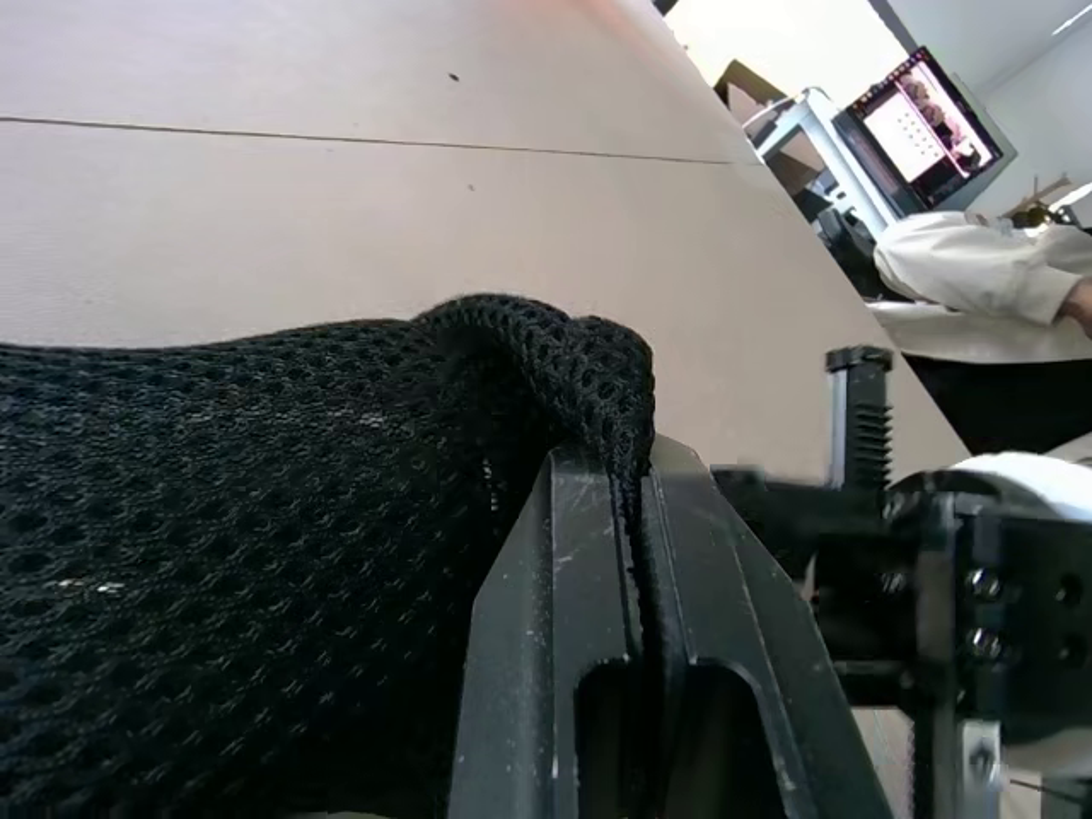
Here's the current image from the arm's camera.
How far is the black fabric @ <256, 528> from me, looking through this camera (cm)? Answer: 8.2 cm.
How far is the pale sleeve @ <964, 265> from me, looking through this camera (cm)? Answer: 89.9 cm.
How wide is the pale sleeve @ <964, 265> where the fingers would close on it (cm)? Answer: 11.7 cm.
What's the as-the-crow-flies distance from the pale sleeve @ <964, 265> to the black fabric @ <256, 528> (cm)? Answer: 103.6 cm.
